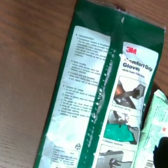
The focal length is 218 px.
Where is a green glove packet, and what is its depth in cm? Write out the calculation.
Pixel: (97, 98)
Endpoints: (53, 93), (143, 117)
Apparent size = √((143 - 53)² + (117 - 93)²) = 93 px
Actual size ≈ 12.7 cm
Distance from the camera = focal length · actual size / apparent size = 218 · 12.7 / 93 = 29.8 cm
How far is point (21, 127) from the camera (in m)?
0.278
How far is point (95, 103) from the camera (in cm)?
28.7
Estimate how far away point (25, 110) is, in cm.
27.9
